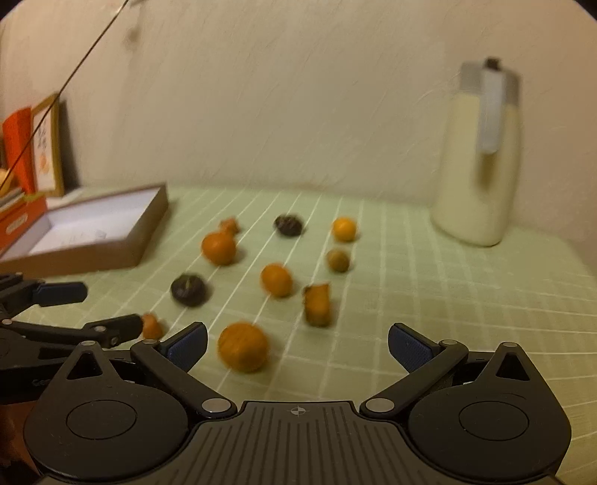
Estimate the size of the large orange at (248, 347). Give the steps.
Real size ~ 4.2 cm
Edges: (216, 347), (270, 347)
Apparent size = 270 - 216 = 54 px
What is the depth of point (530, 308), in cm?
24.7
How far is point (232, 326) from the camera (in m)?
0.21
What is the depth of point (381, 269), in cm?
32.1
